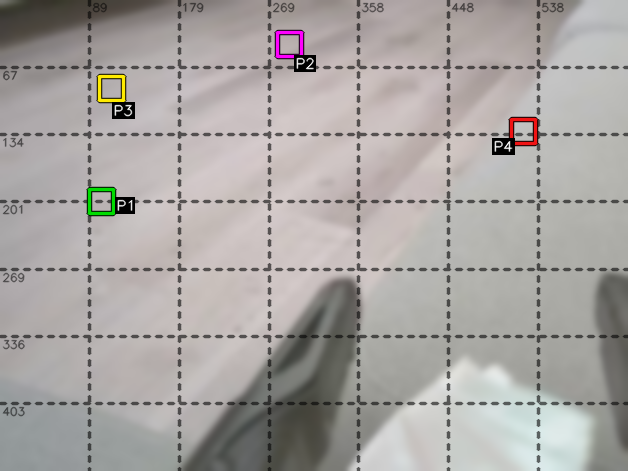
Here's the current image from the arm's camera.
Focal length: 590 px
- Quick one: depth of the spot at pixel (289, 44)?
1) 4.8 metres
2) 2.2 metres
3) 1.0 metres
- 2) 2.2 metres
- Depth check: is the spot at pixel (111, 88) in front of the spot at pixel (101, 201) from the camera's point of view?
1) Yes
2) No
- 2) No
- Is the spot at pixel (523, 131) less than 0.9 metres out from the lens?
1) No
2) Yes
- 2) Yes
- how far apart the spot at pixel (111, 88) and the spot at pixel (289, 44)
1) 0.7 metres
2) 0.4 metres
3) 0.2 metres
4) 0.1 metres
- 1) 0.7 metres
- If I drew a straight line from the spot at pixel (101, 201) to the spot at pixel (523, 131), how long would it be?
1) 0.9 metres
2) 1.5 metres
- 1) 0.9 metres
